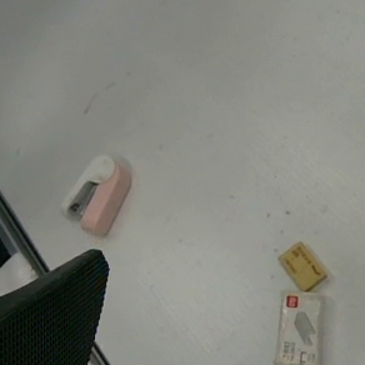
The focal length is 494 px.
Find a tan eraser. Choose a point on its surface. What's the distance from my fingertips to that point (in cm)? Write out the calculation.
Where the fingertips would meet: at (249, 248), depth ~ 14.9 cm
Tan eraser: at (302, 265), depth ~ 36.5 cm
Ahead = object depth - fingertip depth = 36.5 - 14.9 = 21.6 cm
Right of the fingertips ~ 3.7 cm
Down from the fingertips ~ 3.9 cm
Distance = sqrt(ahead**2 + right**2 + down**2) = sqrt(21.6**2 + 3.7**2 + 3.9**2) = 22.3 cm
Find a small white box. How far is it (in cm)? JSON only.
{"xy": [298, 330], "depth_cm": 34.6}
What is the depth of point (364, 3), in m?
0.438
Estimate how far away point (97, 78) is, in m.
0.492
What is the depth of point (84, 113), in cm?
48.1
